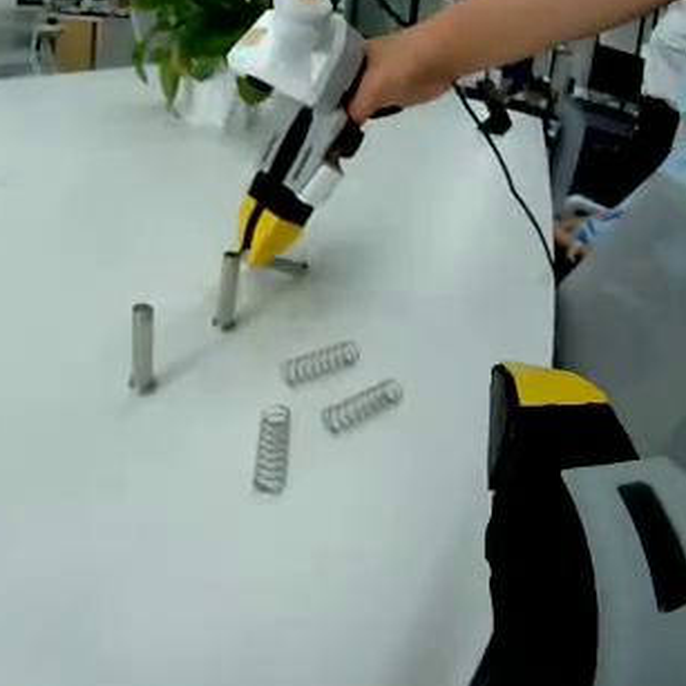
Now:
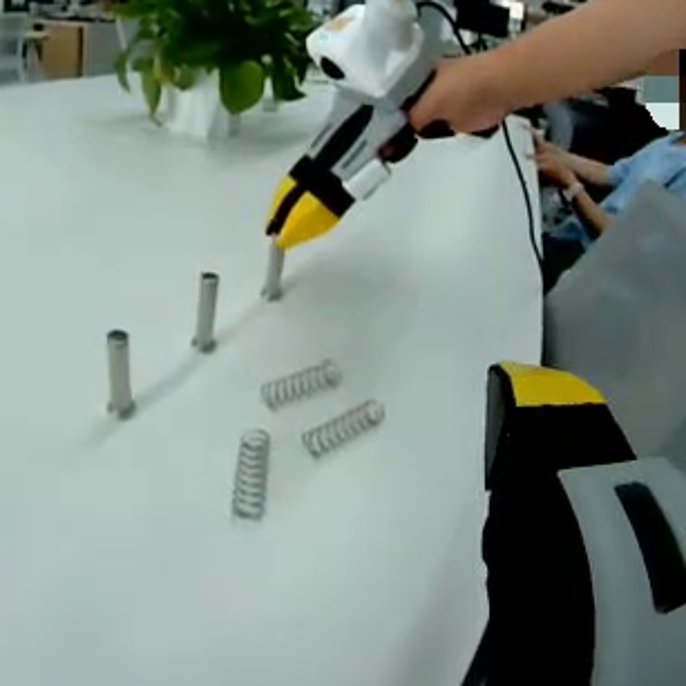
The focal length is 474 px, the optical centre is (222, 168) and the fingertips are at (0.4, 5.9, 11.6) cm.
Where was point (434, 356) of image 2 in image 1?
[446, 343]
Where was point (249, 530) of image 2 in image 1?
[267, 506]
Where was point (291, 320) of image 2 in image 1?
[310, 301]
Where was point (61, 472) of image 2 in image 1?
[82, 447]
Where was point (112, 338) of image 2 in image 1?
[137, 311]
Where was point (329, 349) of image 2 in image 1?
[348, 330]
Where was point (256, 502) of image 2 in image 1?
[277, 476]
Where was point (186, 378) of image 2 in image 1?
[207, 356]
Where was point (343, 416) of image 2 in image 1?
[361, 395]
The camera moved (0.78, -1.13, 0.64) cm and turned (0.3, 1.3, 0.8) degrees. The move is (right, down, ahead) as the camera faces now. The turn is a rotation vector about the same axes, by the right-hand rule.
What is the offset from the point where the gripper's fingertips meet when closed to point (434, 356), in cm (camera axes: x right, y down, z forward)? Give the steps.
Match in image 1: (446, 343)
Lens distortion: too large to triangulate
Estimated depth ≈ 31.4 cm
Right of the camera ≈ 16.1 cm
Down from the camera ≈ 14.3 cm
From the fingertips = (right, down, depth) - fingertips = (16.1, 14.3, 31.4) - (0.4, 5.9, 11.6) = (15.7, 8.4, 19.8) cm
Between the fingers? no
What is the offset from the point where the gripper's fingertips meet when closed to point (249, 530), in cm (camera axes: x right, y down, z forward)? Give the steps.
Match in image 1: (267, 506)
Lens distortion: too large to triangulate
Estimated depth ≈ 17.8 cm
Right of the camera ≈ 1.3 cm
Down from the camera ≈ 17.4 cm
From the fingertips = (right, down, depth) - fingertips = (1.3, 17.4, 17.8) - (0.4, 5.9, 11.6) = (0.9, 11.5, 6.2) cm
Between the fingers? no
